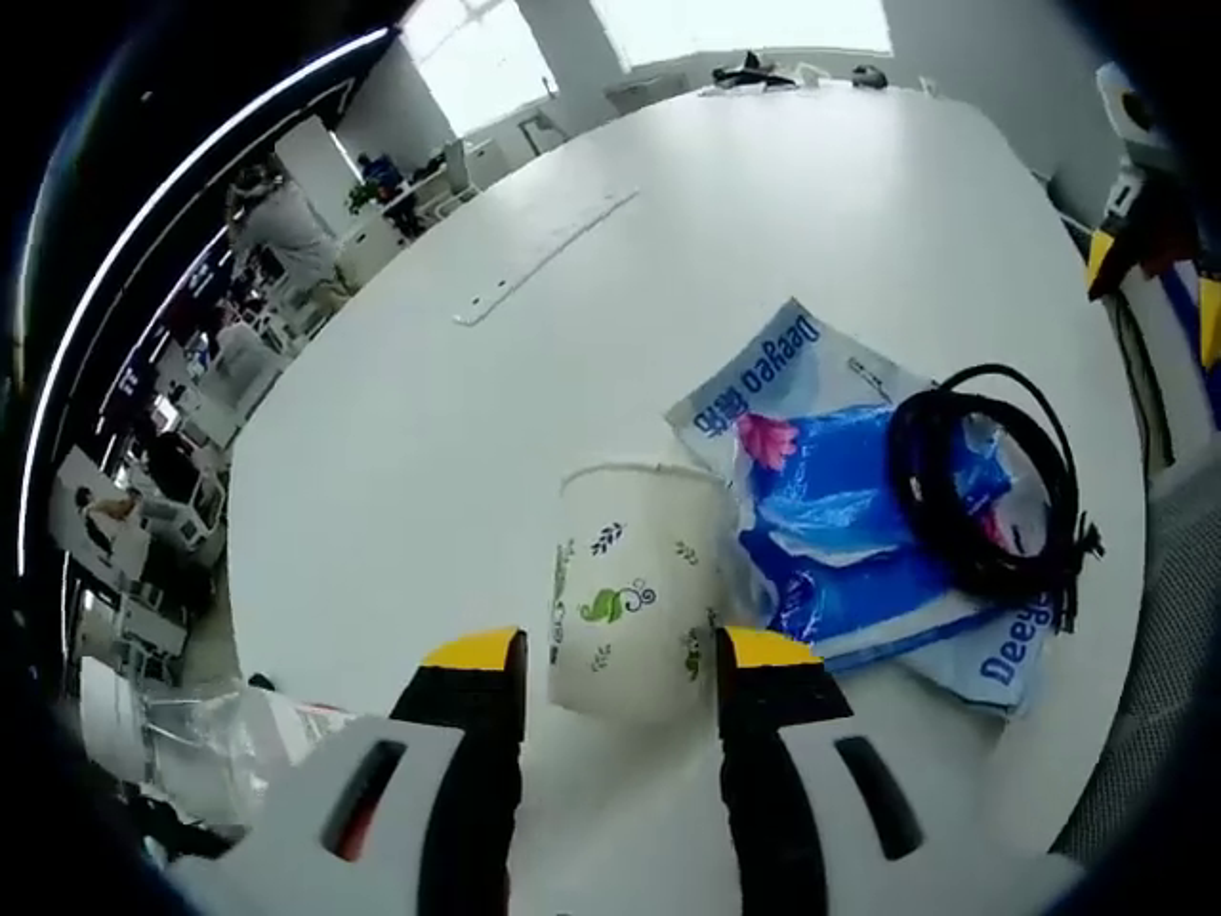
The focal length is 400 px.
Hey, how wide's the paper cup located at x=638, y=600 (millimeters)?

53

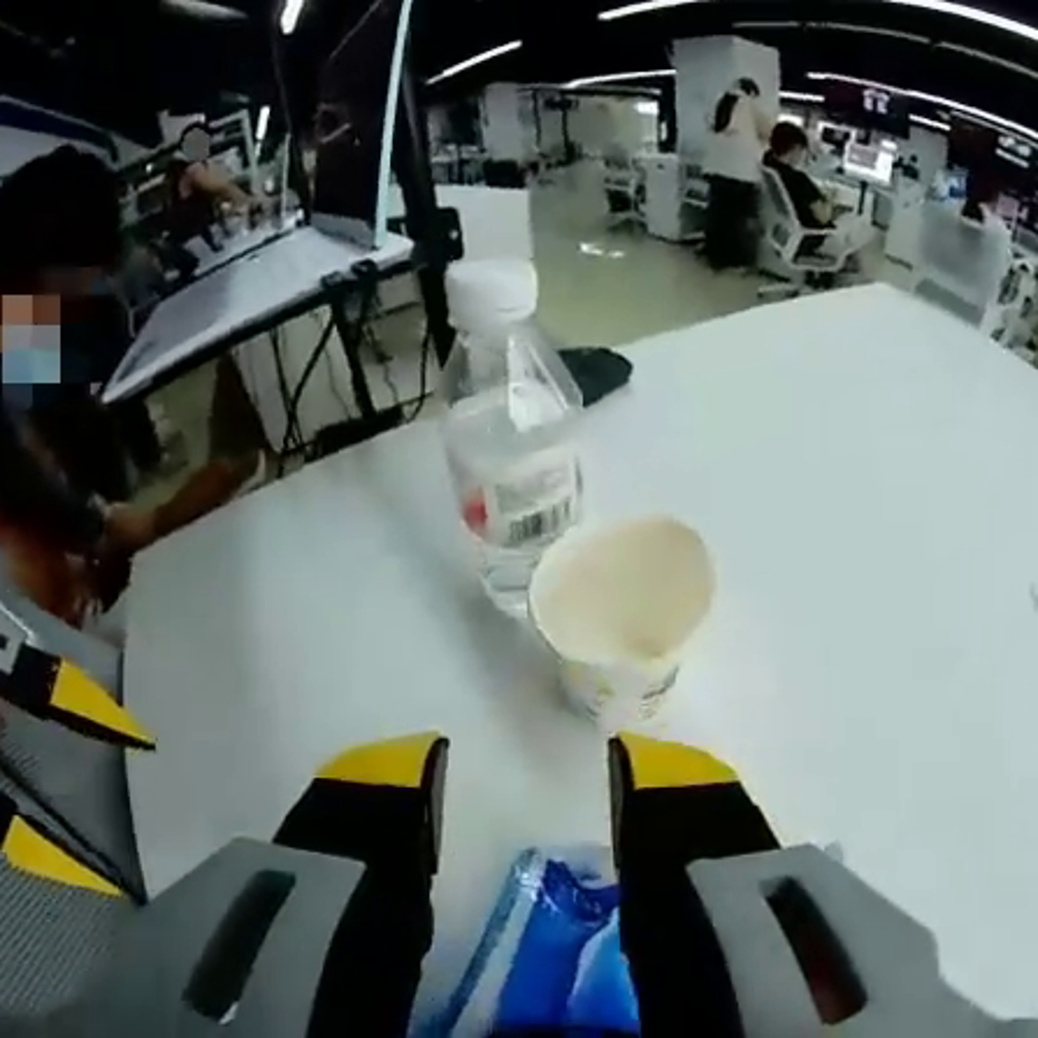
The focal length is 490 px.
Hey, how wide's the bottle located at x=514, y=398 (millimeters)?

50

